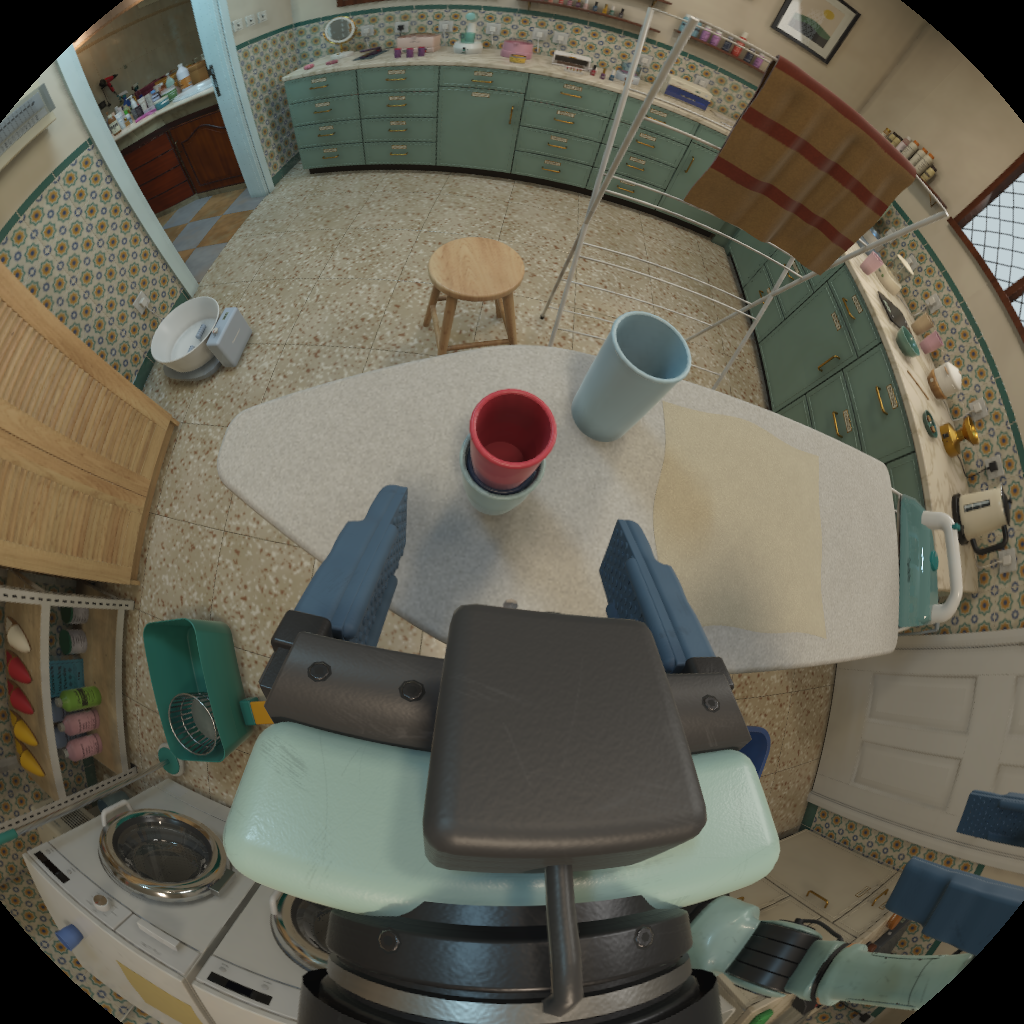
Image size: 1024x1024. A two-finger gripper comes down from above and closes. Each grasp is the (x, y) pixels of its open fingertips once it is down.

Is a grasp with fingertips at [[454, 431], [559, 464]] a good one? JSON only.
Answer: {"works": true}

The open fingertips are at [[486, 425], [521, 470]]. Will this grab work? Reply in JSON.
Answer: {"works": false, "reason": "too_narrow"}

